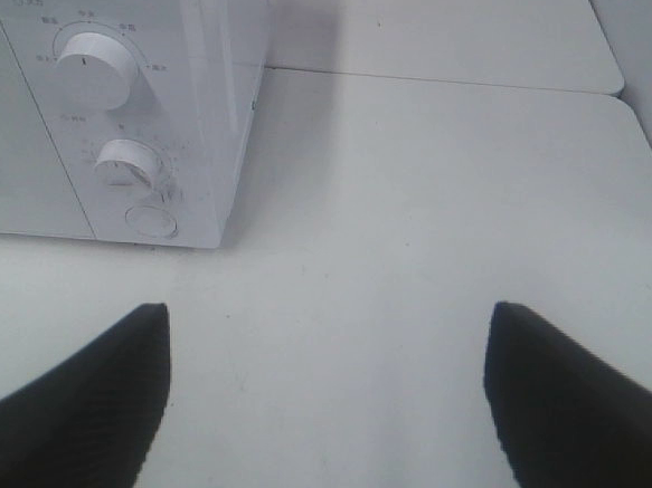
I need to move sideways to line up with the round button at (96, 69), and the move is 11.2 cm left.
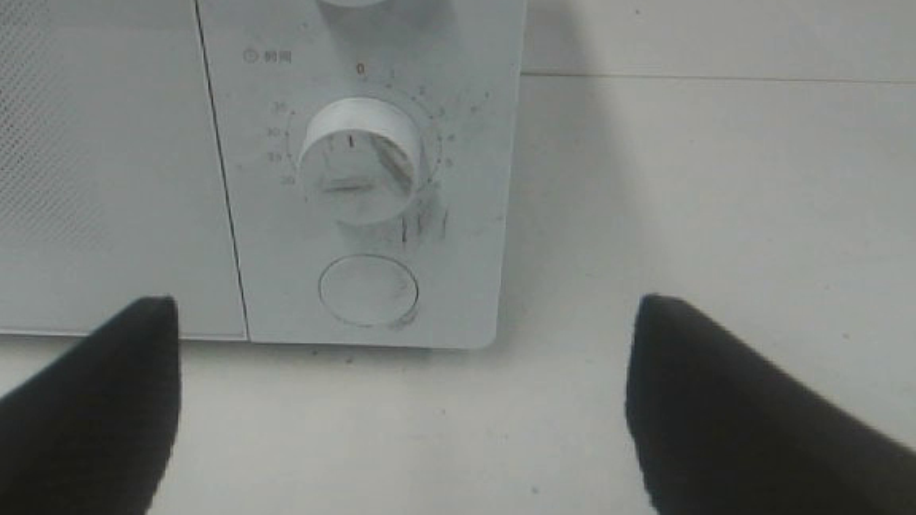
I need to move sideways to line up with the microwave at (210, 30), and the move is 5.4 cm left.
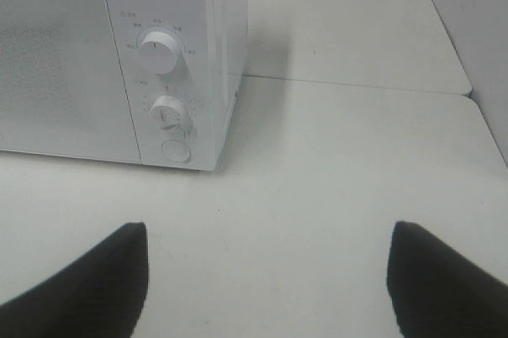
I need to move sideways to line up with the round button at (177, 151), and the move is 10.4 cm left.
